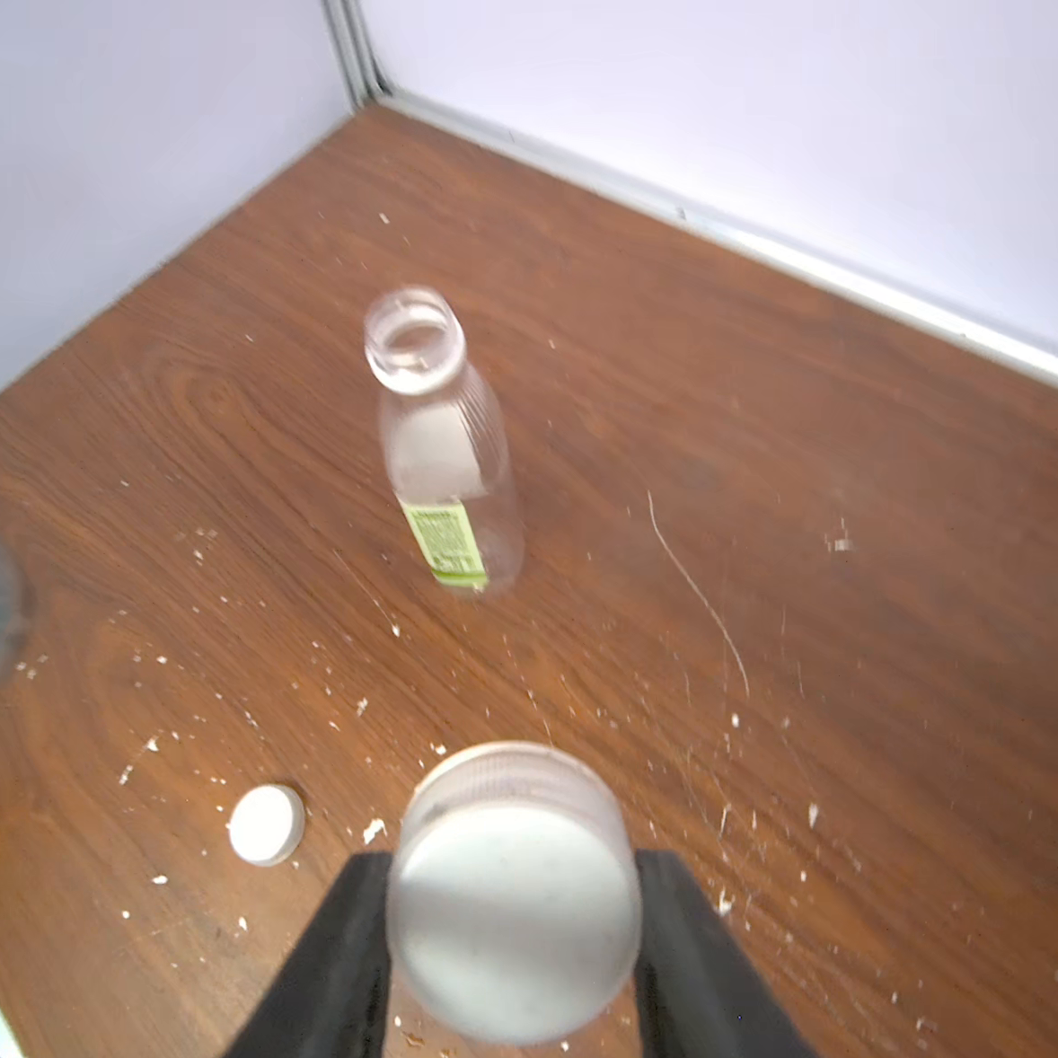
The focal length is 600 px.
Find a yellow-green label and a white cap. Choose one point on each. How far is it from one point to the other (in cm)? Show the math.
Yellow-green label: at (442, 529), depth: about 32.7 cm
White cap: at (268, 817), depth: about 35.1 cm
Difference in the image plane: about 18.7 cm
Depth difference = 35.1 - 32.7 = 2.4 cm
Straight-line distance = sqrt(difference in the image plane^2 + depth difference^2) = sqrt(18.7^2 + 2.4^2) = 18.9 cm
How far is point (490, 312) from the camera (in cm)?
53.1
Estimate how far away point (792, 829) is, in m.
0.33
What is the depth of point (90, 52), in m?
0.52
